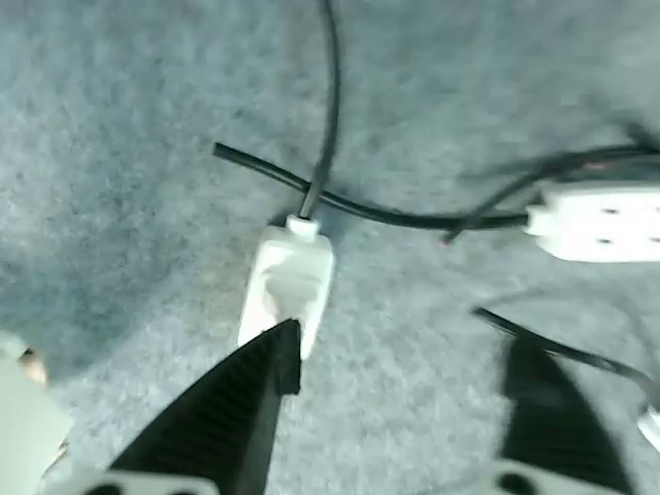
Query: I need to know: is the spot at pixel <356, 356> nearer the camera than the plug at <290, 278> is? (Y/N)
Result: N
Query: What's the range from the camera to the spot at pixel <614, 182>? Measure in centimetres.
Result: About 18.7 centimetres
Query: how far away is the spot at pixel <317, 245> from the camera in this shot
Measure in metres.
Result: About 0.175 metres
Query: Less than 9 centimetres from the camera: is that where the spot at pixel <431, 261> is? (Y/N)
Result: N
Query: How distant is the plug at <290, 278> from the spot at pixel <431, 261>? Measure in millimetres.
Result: About 62 millimetres
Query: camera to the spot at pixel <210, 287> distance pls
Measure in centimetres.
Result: About 19.1 centimetres
